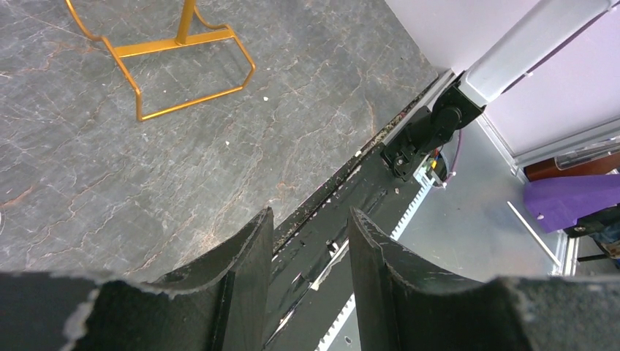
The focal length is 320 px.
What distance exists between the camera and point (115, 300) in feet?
0.11

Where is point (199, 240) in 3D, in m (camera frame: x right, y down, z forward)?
(-0.128, 0.071, 0.352)

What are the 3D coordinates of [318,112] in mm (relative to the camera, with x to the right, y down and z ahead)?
(5, -104, 509)

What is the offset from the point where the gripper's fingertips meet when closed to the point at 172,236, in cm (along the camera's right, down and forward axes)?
(-15.2, 4.6, 18.9)

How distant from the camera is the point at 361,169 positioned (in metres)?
0.52

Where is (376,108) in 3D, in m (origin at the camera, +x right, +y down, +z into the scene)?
(0.115, -0.128, 0.591)

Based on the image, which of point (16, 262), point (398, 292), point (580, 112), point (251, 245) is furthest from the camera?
point (580, 112)

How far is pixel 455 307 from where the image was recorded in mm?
44

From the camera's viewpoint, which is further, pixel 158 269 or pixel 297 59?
pixel 297 59

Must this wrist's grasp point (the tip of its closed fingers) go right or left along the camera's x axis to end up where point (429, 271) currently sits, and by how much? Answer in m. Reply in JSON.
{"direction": "right", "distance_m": 0.030}

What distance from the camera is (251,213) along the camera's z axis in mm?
394

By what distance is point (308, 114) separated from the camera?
496mm

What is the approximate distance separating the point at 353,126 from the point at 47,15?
0.42 m

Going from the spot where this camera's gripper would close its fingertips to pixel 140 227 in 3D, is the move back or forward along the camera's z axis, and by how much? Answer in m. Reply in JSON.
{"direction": "forward", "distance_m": 0.176}

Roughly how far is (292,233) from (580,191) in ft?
2.16

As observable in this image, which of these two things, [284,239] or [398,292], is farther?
[284,239]

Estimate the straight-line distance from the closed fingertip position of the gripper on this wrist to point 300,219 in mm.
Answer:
284

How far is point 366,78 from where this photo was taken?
0.60 meters

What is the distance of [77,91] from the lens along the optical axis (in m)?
0.34

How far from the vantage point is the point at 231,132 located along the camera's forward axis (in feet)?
1.36

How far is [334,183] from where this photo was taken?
0.48 m

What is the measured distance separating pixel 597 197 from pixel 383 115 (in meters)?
0.50

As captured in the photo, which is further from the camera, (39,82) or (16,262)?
(39,82)

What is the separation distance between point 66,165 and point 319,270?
0.30 meters

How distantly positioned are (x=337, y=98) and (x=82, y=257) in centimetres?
41.4

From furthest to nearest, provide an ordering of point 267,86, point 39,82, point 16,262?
point 267,86 → point 39,82 → point 16,262

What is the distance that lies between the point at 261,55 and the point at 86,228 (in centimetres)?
33.0
